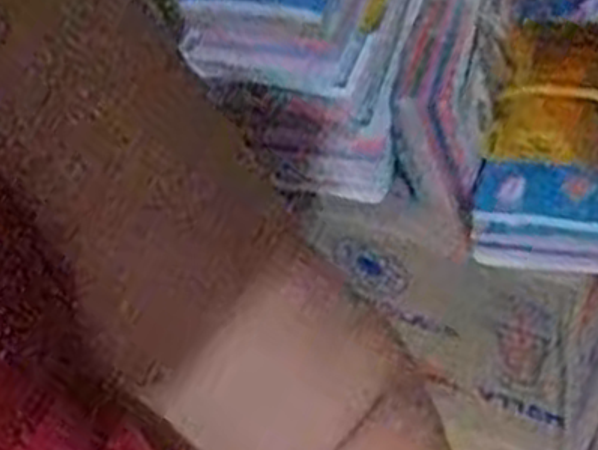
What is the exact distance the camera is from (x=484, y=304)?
496 mm

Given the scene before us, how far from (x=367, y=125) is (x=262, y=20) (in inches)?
2.30

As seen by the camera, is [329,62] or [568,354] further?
[568,354]

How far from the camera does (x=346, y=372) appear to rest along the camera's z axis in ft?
1.00

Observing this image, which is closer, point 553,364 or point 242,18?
point 242,18

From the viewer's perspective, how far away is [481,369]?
53.3 centimetres

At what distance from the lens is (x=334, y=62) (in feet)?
1.40

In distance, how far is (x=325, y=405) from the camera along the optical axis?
1.010ft

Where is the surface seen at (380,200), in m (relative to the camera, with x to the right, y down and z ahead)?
(0.036, -0.010, 0.479)

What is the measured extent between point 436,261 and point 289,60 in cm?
11.5

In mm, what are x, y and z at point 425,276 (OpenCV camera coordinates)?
(58, 23, 500)

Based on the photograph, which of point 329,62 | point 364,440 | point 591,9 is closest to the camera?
point 364,440

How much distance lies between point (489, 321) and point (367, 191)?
0.287ft

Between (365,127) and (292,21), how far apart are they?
0.169ft

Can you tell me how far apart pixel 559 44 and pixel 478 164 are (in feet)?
0.33

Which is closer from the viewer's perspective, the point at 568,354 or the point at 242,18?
the point at 242,18

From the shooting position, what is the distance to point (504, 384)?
53.5cm

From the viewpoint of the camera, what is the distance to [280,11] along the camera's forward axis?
1.384ft

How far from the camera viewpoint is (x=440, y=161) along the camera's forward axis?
474 mm

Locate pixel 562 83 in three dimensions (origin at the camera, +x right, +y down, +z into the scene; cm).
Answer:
(12.1, -6.5, 50.1)

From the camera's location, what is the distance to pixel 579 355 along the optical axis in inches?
19.84

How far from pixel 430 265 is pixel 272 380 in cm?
19.6

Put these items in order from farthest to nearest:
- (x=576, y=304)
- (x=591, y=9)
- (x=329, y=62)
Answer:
(x=591, y=9) → (x=576, y=304) → (x=329, y=62)
